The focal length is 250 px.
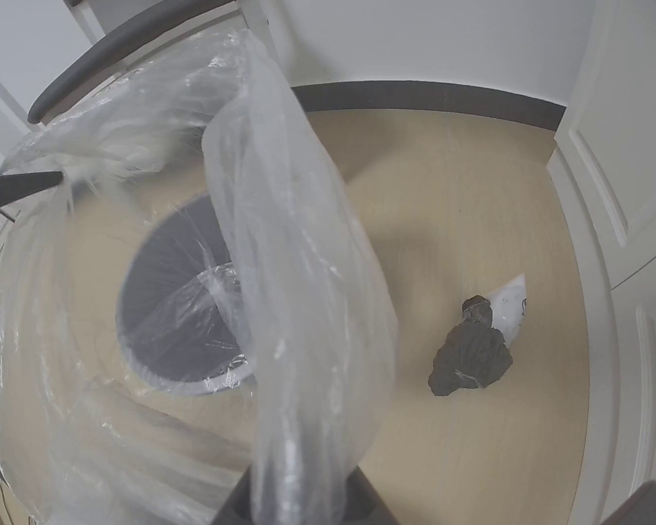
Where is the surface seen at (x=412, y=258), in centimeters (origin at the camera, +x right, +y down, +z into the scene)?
(15.9, -1.0, 46.9)

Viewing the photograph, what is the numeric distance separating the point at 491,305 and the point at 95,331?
0.908 metres

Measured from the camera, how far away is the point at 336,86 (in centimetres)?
71.2

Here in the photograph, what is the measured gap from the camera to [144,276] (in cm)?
25.8

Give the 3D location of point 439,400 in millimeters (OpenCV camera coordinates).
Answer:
(177, 205, 338)

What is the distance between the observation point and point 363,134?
691mm

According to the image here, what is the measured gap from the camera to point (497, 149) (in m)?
0.593

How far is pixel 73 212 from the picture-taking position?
35.17 inches

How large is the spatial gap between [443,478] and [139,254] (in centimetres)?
51.9

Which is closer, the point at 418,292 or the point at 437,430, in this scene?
the point at 437,430

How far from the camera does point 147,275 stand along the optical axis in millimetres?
261

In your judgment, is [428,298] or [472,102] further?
[472,102]

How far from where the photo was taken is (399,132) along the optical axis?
2.209ft

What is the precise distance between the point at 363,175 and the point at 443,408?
51.4 cm

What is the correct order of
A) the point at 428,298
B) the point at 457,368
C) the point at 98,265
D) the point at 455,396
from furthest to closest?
the point at 98,265 > the point at 428,298 > the point at 455,396 > the point at 457,368

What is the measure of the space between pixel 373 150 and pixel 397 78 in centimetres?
25.9

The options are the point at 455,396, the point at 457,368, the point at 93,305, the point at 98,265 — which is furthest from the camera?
the point at 98,265

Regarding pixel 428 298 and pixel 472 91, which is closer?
pixel 428 298

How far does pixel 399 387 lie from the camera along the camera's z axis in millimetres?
359

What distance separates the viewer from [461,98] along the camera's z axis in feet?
2.125

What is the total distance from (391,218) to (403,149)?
0.237 metres

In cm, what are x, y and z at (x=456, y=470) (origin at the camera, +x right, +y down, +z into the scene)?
(20.2, 29.7, 27.9)

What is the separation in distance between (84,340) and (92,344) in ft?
0.178
